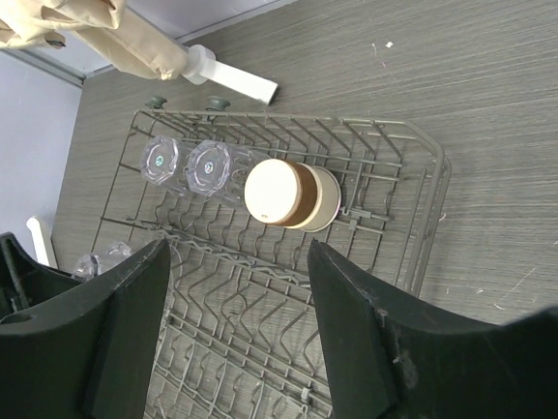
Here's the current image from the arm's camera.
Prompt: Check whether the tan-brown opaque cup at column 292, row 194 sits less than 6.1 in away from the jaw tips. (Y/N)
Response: N

